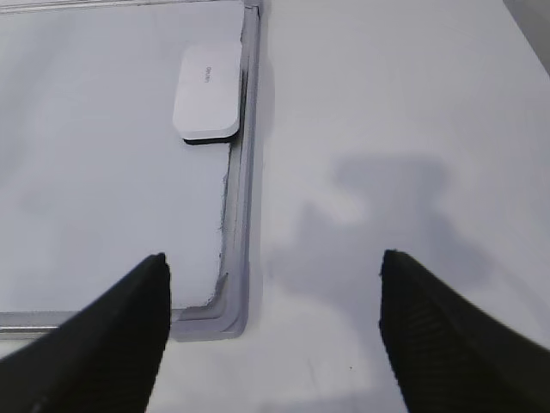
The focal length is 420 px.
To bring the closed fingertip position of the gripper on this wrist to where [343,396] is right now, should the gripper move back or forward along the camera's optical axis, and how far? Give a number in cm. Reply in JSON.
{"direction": "forward", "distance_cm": 16.0}

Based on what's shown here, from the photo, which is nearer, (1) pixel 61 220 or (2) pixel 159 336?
(2) pixel 159 336

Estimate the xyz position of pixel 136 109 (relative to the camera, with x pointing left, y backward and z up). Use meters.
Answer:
(0.148, -0.444, 0.085)

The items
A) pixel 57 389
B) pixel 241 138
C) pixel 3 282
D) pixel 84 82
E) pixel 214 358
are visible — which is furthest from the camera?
pixel 84 82

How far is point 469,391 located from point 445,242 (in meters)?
0.291

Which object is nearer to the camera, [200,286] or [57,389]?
[57,389]

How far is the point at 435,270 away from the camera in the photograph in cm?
32.8

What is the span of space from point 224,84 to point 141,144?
10.0 cm

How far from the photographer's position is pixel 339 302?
1.044 feet

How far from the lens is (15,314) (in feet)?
1.046

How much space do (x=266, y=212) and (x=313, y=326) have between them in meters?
0.106

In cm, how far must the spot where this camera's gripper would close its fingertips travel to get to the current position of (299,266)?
22.0

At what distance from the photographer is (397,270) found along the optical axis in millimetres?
103

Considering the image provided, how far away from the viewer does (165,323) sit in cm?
11.6

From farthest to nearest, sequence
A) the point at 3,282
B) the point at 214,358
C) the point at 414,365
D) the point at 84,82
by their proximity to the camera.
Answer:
the point at 84,82, the point at 3,282, the point at 214,358, the point at 414,365

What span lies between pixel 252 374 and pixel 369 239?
5.46 inches

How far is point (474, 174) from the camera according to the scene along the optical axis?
37.7cm

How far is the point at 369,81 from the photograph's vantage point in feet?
1.500

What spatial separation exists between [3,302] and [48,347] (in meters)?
0.309

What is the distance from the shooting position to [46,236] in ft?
1.182

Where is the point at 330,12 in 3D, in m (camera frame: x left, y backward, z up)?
(-0.067, -0.533, 0.224)

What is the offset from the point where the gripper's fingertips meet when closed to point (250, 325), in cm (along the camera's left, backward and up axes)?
(1.8, -19.1, -7.4)

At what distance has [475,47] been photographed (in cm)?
47.7

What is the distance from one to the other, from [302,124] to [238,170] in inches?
3.49

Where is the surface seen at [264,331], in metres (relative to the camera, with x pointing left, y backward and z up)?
(0.009, -0.309, -0.103)

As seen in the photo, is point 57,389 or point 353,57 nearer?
point 57,389

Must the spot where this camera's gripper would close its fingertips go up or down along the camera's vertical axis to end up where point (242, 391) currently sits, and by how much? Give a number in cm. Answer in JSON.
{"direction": "down", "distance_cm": 11.1}
